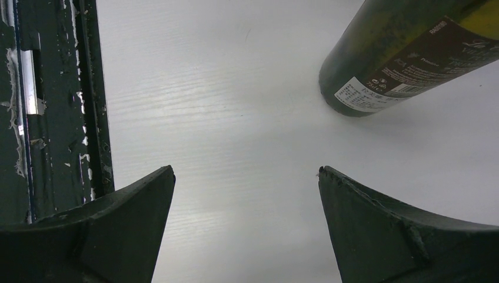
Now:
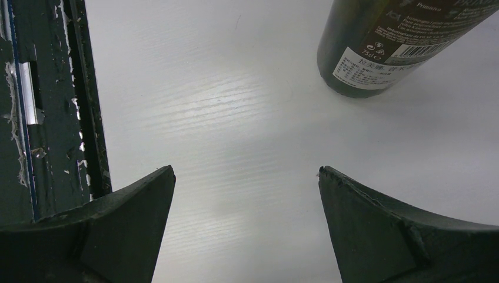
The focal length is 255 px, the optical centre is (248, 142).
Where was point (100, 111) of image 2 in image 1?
[105, 107]
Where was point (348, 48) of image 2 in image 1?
[354, 78]
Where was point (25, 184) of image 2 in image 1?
[22, 175]
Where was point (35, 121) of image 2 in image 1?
[36, 111]
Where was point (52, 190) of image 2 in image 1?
[51, 181]
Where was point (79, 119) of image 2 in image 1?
[83, 114]
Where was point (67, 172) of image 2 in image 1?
[68, 165]
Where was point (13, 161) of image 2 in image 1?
[11, 151]
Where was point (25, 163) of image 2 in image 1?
[23, 153]
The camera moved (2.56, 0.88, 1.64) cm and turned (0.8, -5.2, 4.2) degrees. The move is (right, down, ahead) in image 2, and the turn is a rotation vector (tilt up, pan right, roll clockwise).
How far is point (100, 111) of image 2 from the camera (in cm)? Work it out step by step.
Same point in image 1: (105, 107)
Lens distortion: small
With the camera's turn undone = (105, 107) rotated by (-0.8, 5.2, -4.2) degrees = (132, 121)
Parallax in x = 132 - 100 = 32 px
Pixels from centre = 132 - 248 = -116 px
Depth = (focal length * move right - pixels from centre * move ahead) / parallax = (255 * 2.56 - (-116) * 1.64) / 32 = (652.8 - (-190.24)) / 32 = 843.04 / 32 = 26.3 cm
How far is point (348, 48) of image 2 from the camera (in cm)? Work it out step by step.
Same point in image 1: (354, 78)
Lens distortion: small
With the camera's turn undone = (354, 78) rotated by (-0.8, 5.2, -4.2) degrees = (377, 70)
Parallax in x = 377 - 348 = 29 px
Pixels from centre = 377 - 248 = 129 px
Depth = (focal length * move right - pixels from centre * move ahead) / parallax = (255 * 2.56 - 129 * 1.64) / 29 = (652.8 - 211.56) / 29 = 441.24 / 29 = 15.2 cm
